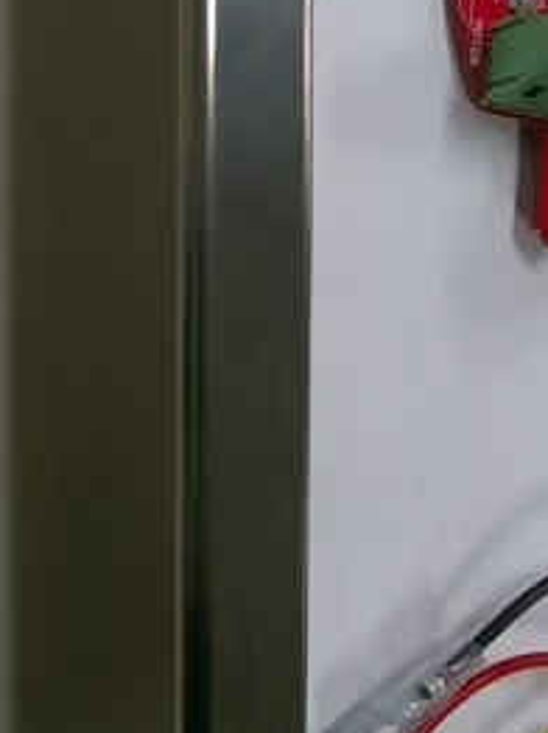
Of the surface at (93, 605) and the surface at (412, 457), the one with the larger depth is the surface at (412, 457).
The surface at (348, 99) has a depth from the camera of 0.14 m.
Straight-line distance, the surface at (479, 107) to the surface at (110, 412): 0.07 m.
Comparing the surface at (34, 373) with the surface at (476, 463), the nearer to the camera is the surface at (34, 373).
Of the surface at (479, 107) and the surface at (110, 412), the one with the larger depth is the surface at (479, 107).
